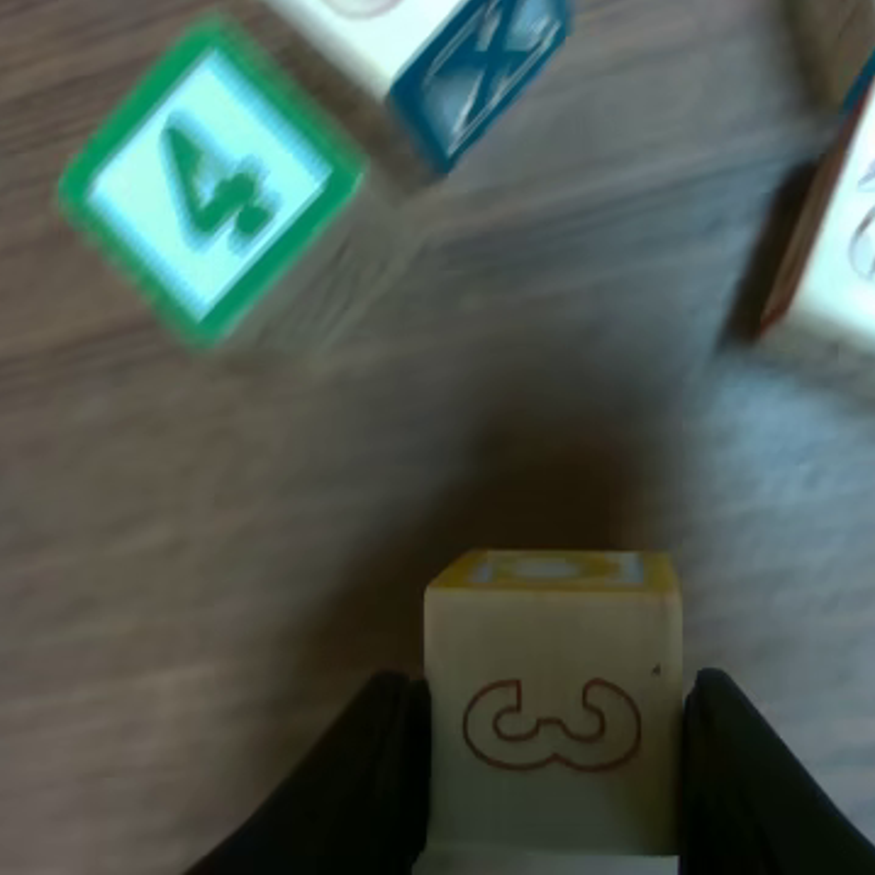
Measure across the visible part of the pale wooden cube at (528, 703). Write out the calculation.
Physical span: about 2.6 cm
Opposite edges: (435, 703), (681, 703)
Span in pixels = 681 - 435 = 246 px
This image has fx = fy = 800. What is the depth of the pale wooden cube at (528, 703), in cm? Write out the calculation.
Depth = focal length * physical span / span in pixels = 800 * 2.6 / 246 = 8.5 cm
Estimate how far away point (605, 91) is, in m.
0.12
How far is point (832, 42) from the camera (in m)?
0.11
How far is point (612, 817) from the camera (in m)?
0.08
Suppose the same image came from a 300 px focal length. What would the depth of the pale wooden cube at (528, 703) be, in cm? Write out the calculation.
Depth = focal length * physical span / span in pixels = 300 * 2.6 / 246 = 3.2 cm
